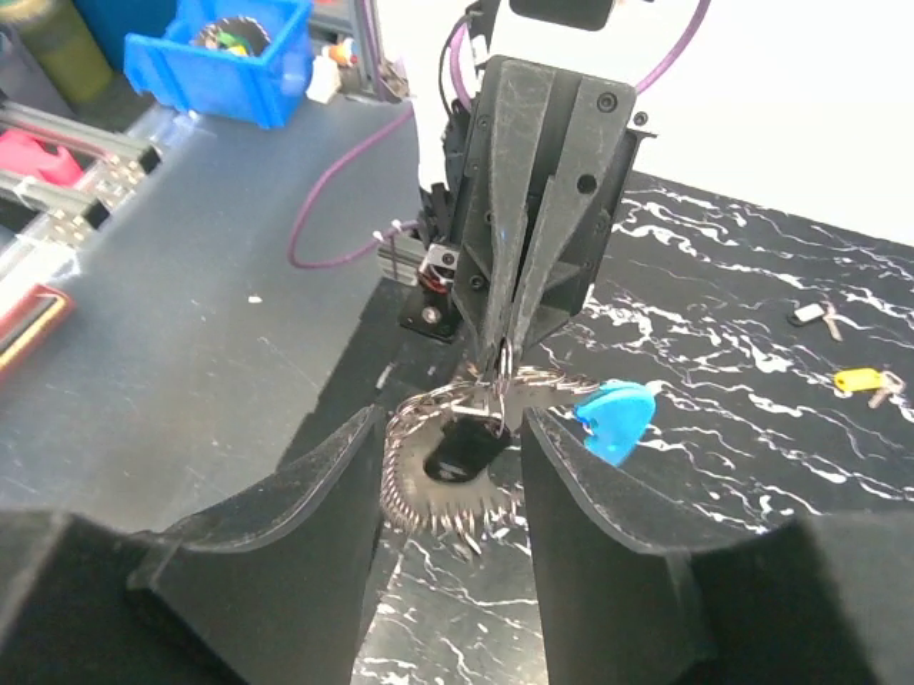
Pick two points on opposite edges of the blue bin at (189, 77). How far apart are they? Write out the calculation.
True size ≈ 25.6 cm
Edges: (124, 64), (312, 64)
Size in pixels = 312 - 124 = 188 px
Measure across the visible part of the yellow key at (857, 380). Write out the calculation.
True size ≈ 5.2 cm
Edges: (834, 380), (883, 380)
Size in pixels = 883 - 834 = 49 px
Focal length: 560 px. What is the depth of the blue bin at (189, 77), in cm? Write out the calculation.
Distance = focal length * true size / size in pixels = 560 * 25.6 / 188 = 76.3 cm
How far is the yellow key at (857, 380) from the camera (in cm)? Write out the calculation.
Distance = focal length * true size / size in pixels = 560 * 5.2 / 49 = 59.4 cm
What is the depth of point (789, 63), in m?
0.627
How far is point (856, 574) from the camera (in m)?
0.032
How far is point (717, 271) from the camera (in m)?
0.674
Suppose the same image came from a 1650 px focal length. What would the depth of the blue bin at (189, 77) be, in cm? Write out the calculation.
Distance = focal length * true size / size in pixels = 1650 * 25.6 / 188 = 224.7 cm
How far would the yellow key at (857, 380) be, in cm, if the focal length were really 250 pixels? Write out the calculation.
Distance = focal length * true size / size in pixels = 250 * 5.2 / 49 = 26.5 cm
